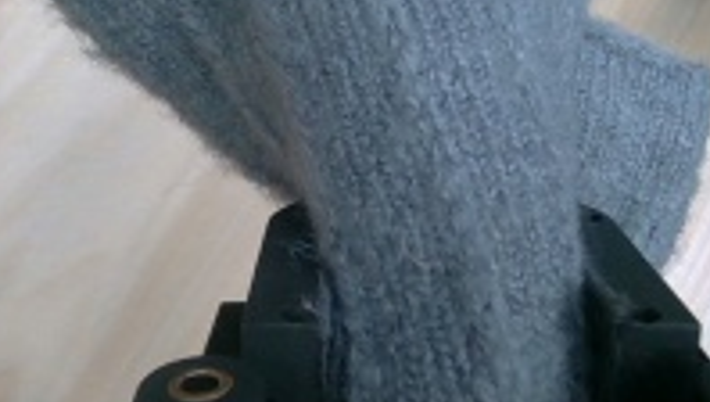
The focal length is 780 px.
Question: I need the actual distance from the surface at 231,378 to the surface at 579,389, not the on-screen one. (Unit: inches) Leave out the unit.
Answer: 1.4

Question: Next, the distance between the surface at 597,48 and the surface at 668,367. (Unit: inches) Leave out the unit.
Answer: 2.1

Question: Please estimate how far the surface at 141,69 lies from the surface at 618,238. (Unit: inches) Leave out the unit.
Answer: 2.4

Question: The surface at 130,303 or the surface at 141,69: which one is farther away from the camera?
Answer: surface at 130,303

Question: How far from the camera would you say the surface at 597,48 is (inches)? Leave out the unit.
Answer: 4.3

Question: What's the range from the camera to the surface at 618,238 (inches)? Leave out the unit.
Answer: 3.7

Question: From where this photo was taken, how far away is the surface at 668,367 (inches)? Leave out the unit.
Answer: 2.9

